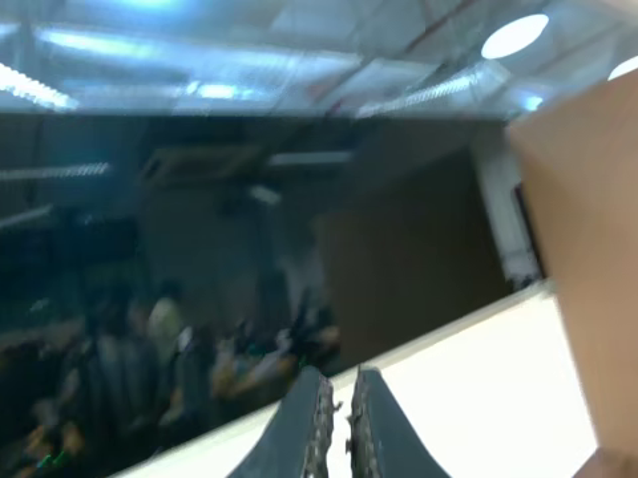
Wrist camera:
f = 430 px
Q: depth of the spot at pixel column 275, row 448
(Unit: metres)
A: About 0.063 metres.
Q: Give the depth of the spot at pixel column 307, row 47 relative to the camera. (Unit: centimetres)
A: About 264.6 centimetres.
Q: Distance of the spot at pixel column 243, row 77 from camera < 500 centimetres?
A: Yep.
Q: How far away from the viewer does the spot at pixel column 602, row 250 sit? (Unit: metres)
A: About 0.847 metres.
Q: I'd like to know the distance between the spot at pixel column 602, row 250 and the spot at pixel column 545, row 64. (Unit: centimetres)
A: About 288.1 centimetres.
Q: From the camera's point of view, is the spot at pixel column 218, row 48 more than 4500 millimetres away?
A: Nope.
